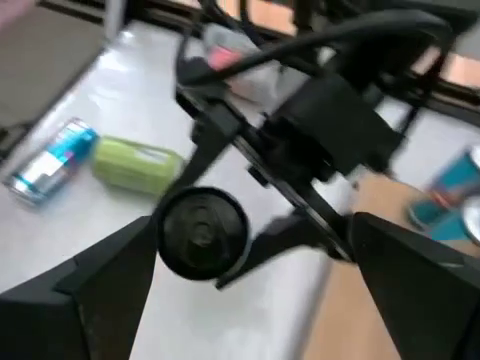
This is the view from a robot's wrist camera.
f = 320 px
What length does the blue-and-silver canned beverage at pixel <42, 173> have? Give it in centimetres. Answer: About 13.4 centimeters.
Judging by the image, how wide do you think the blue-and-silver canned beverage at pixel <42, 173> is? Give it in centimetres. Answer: The blue-and-silver canned beverage at pixel <42, 173>: about 5.3 centimeters.
